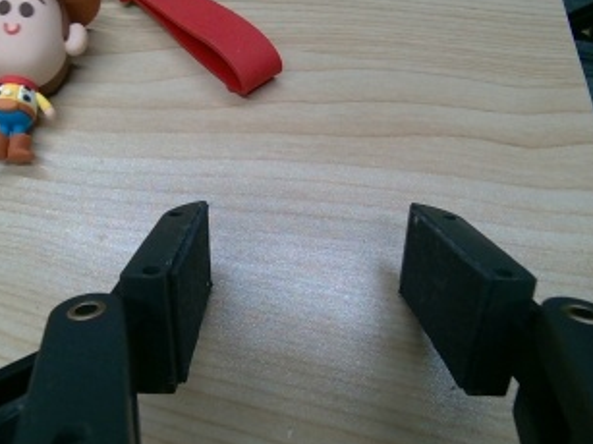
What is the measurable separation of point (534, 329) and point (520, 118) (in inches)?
3.86

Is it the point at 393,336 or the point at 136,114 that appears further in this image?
the point at 136,114

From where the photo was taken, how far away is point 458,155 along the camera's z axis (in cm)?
13.2

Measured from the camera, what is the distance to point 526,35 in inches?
6.43

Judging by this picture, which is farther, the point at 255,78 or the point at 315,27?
the point at 315,27

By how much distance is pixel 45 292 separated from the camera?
0.10 meters

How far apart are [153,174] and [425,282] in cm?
8.2

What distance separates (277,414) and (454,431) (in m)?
0.04

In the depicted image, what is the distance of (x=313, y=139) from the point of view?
0.13 metres

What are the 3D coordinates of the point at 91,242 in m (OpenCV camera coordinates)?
(-0.056, 0.005, 0.111)

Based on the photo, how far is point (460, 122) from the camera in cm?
13.9

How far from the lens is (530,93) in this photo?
0.484 ft

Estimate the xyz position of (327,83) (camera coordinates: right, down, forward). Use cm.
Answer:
(1.0, -4.8, 14.5)

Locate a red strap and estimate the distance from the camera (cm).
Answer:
(207,33), 13.7 cm

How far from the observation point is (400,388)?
97mm

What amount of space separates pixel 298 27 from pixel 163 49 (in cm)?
5.1

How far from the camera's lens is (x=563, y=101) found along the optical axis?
146 mm

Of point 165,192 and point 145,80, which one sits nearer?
point 165,192
